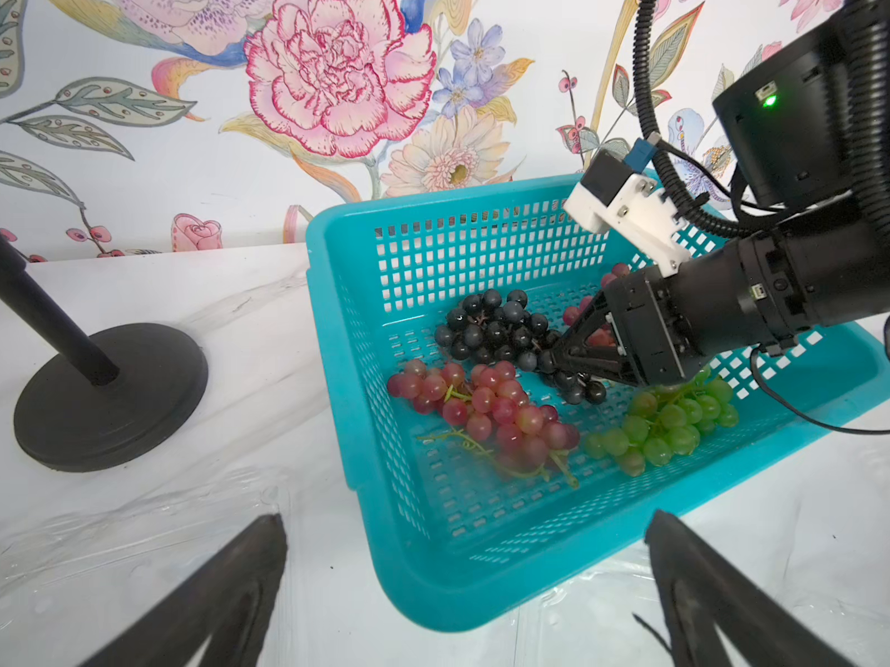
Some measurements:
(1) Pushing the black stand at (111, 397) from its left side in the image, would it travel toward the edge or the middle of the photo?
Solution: the middle
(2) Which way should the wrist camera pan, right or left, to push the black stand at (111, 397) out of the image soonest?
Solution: right
